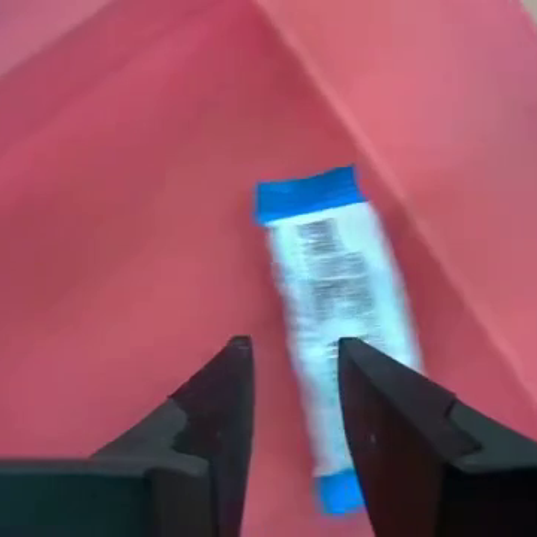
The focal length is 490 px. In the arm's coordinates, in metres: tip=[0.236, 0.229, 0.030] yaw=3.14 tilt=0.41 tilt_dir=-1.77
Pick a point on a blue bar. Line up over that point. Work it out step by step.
Blue bar: at (331, 319)
Going straight down, the gripper lands at: (278, 343)
Offset right in the image ≈ 0.013 m
Offset up in the image ≈ 0.008 m
Image right, in the arm's axes = (cos(yaw), sin(yaw)) = (cos(3.14), sin(3.14)) = (-1.000, 0.002)
Image up, in the arm's axes = (-sin(yaw), cos(yaw)) = (-0.002, -1.000)
Move = offset right × image right + offset up × image up = 0.013 × (-1.000, 0.002) + 0.008 × (-0.002, -1.000) = (-0.013, -0.008) m
New position = tip + move = (0.236, 0.229) + (-0.013, -0.008) = (0.223, 0.221) m
Length of the move = √((-0.013)² + (-0.008)²) = 0.015 m
Lined up before the move (within 0.02 m)? 0.015 < 0.02, so yes
